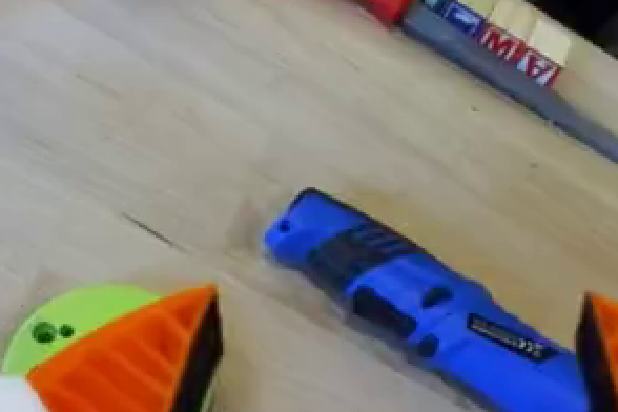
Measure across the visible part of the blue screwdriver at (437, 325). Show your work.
True size: about 5.4 cm
Opposite edges: (414, 362), (468, 279)
Size in the image = sqrt((468 - 414)^2 + (362 - 279)^2) = 99 px
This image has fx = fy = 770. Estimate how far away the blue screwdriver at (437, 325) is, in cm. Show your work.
Depth = focal length * true size / size in the image = 770 * 5.4 / 99 = 42.0 cm
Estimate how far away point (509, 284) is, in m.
0.457
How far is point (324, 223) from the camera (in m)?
0.388
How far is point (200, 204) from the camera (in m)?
0.409
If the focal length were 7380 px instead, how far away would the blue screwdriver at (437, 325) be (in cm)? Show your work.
Depth = focal length * true size / size in the image = 7380 * 5.4 / 99 = 402.5 cm
